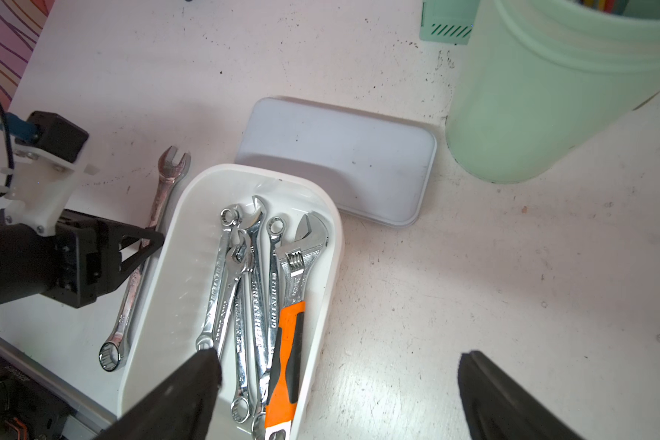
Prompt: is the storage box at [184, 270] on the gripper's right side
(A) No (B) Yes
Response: (A)

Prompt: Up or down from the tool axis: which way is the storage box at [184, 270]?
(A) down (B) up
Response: (A)

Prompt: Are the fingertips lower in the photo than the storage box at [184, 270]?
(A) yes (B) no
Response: (A)

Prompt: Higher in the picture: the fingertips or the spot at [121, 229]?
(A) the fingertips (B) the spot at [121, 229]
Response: (B)

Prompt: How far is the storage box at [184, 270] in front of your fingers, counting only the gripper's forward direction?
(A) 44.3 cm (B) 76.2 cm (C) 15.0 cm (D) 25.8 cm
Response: (C)

